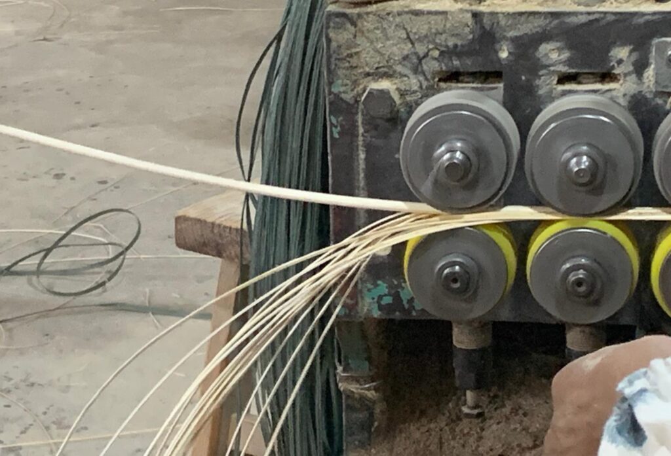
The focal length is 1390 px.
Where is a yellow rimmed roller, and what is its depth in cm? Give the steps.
Pixel: (462, 271)
Opposite edges: (409, 285), (515, 254)
Apparent span = sqrt((515 - 409)^2 + (285 - 254)^2) = 110 px
True span: about 7.5 cm
Distance = focal length * true span / apparent span = 1390 * 7.5 / 110 = 94.8 cm
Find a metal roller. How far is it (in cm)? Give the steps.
Pixel: (584, 154)
Opposite edges: (563, 212), (604, 97)
Apparent span = sqrt((604 - 563)^2 + (212 - 97)^2) = 122 px
True span: about 7.9 cm
Distance = focal length * true span / apparent span = 1390 * 7.9 / 122 = 90.0 cm
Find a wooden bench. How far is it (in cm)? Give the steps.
Pixel: (225, 246)
Opposite edges: (213, 197), (223, 453)
Apparent span = sqrt((223 - 213)^2 + (453 - 197)^2) = 256 px
True span: about 23.2 cm
Distance = focal length * true span / apparent span = 1390 * 23.2 / 256 = 126.0 cm
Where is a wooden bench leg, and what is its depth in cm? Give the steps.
Pixel: (214, 347)
Opposite edges: (207, 455), (229, 261)
Apparent span = sqrt((229 - 207)^2 + (455 - 261)^2) = 195 px
True span: about 18.7 cm
Distance = focal length * true span / apparent span = 1390 * 18.7 / 195 = 133.3 cm
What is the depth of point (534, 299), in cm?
97.6
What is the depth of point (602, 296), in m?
0.937
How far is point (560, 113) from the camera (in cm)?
90.2
